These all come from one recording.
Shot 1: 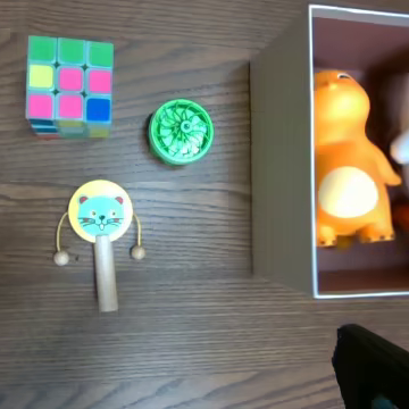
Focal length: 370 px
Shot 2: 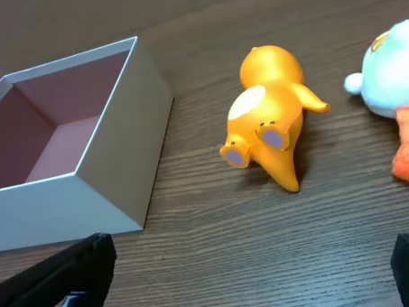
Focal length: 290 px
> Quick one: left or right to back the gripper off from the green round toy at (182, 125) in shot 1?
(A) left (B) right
(A) left
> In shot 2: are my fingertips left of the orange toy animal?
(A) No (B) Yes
(B) Yes
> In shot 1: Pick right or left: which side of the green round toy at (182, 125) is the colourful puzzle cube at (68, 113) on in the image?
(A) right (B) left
(B) left
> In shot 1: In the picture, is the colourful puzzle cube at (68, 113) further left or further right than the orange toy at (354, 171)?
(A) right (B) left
(B) left
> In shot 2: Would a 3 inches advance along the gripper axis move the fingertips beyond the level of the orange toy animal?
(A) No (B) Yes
(A) No
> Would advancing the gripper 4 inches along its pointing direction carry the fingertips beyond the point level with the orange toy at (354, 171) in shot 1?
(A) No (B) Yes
(A) No
